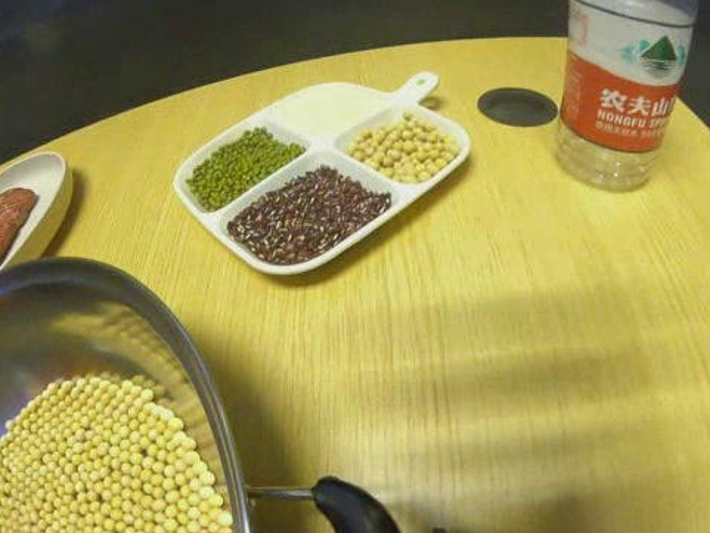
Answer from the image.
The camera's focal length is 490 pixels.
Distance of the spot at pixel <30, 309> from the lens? Maybe 7.8 in.
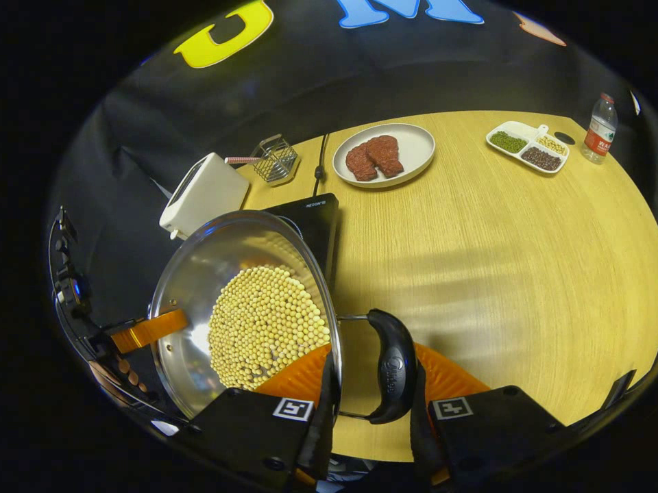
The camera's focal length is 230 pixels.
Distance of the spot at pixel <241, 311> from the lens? Maybe 9.3 in.
